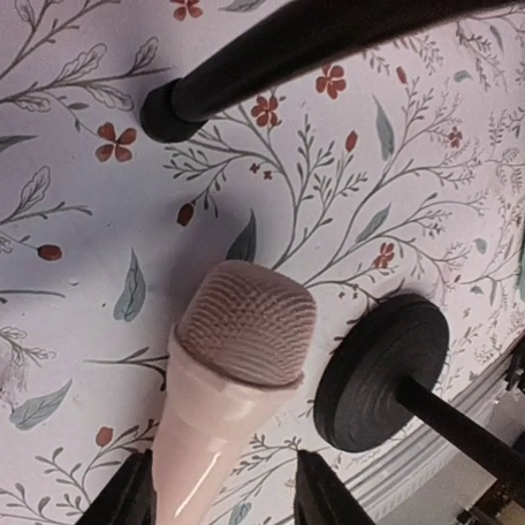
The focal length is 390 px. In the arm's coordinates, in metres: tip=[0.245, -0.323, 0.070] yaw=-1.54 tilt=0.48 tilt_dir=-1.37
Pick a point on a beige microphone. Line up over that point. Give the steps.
Beige microphone: pixel (238, 345)
Spot straight below the gripper: (176, 398)
Gap right in the picture ~ 0.017 m
Gap up in the picture ~ 0.020 m
Picture right, in the arm's axes = (cos(yaw), sin(yaw)) = (cos(-1.54), sin(-1.54)) = (0.031, -1.000)
Picture up, in the arm's axes = (-sin(yaw), cos(yaw)) = (1.000, 0.031)
Move = gap right * picture right + gap up * picture up = 0.017 * (0.031, -1.000) + 0.020 * (1.000, 0.031) = (0.021, -0.016) m
Goal = tip + move = (0.245, -0.323) + (0.021, -0.016) = (0.266, -0.339) m
Length of the move = sqrt(0.021**2 + (-0.016)**2) = 0.026 m
Lined up to begin with (within 0.02 m)? 0.026 >= 0.02, so no
